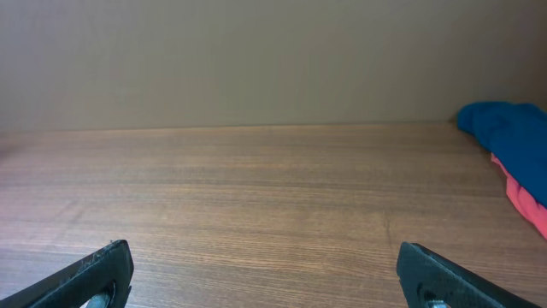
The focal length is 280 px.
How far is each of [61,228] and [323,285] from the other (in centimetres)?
37.3

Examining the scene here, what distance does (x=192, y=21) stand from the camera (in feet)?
1.794

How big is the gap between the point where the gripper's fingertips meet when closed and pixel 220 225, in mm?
291

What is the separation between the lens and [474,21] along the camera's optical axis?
47.3 centimetres

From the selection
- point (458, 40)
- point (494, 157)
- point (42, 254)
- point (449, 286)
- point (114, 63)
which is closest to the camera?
point (449, 286)

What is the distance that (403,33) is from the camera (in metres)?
0.499

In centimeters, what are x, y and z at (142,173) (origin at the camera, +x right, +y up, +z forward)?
(-23.6, -3.7, 50.7)

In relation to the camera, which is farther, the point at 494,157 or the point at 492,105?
the point at 492,105

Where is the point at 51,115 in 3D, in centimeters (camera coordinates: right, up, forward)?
(-57.9, 9.8, 72.5)

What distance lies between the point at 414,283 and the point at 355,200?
12.32 inches

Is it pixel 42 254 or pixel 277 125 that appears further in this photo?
pixel 277 125

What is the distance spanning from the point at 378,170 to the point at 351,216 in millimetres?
119

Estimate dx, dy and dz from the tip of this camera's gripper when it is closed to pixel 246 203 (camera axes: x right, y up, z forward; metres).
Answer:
(-0.035, -0.038, 0.311)

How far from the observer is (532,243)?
30.1cm

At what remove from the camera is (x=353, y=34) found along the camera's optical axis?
51.4cm

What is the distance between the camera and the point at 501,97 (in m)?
0.530

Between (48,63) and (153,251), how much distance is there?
23.20 inches

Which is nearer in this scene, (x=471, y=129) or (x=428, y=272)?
(x=428, y=272)

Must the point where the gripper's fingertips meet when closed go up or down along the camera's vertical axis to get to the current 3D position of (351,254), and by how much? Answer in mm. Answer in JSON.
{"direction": "down", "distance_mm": 79}

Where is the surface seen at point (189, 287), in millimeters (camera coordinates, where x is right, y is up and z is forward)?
(-87, -143, 294)

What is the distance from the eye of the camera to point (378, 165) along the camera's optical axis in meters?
0.457

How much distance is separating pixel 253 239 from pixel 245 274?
0.160 feet

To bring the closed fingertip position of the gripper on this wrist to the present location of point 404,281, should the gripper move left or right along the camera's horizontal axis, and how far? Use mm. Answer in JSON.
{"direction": "right", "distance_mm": 45}

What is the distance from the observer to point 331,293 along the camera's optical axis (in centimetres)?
27.2

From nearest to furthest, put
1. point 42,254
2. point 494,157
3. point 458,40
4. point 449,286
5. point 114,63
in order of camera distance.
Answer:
point 449,286
point 42,254
point 494,157
point 458,40
point 114,63

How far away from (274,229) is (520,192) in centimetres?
32.8

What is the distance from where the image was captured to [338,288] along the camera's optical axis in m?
0.276
